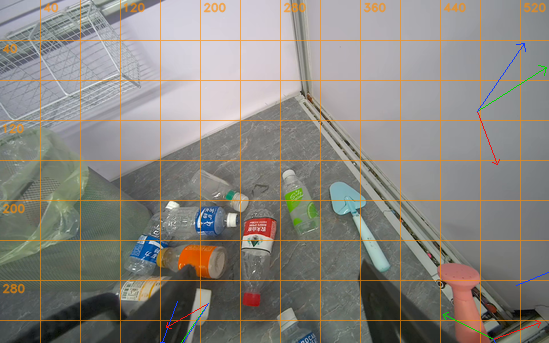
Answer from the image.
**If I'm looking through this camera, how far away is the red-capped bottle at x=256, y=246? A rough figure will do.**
Approx. 381 millimetres

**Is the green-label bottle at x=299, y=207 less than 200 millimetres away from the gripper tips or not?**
No

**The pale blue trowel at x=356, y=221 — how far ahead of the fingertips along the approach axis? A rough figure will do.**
Approx. 242 millimetres

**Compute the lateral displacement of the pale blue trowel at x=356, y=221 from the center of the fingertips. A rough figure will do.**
Right 167 millimetres

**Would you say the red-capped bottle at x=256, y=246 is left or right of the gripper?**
Left

